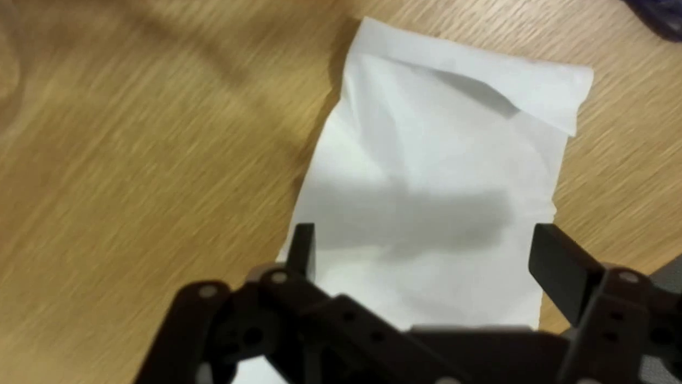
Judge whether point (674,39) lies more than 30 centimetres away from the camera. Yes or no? no
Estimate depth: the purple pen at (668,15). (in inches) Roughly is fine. Approximately 6 inches.
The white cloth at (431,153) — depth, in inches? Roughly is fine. 7 inches or so.
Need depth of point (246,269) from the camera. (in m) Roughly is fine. Close to 0.20 metres.
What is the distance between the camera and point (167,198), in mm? 177 millimetres from the camera.
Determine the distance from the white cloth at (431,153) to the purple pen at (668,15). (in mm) Around 101 millimetres, point to point.
